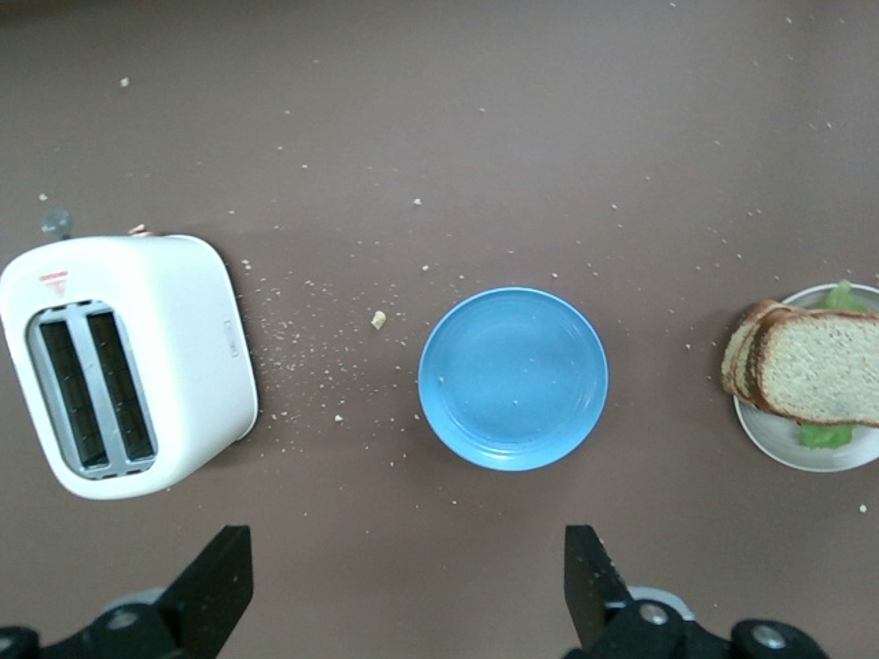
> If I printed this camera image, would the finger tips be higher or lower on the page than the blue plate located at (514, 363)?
lower
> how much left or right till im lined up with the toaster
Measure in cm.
left 24.7 centimeters
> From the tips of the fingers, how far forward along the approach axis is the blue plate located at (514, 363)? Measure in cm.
roughly 40.9 centimeters
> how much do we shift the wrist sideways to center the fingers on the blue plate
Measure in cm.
right 8.5 centimeters
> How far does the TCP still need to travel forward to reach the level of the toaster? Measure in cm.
roughly 26.5 centimeters
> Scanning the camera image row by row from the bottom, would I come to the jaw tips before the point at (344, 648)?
no
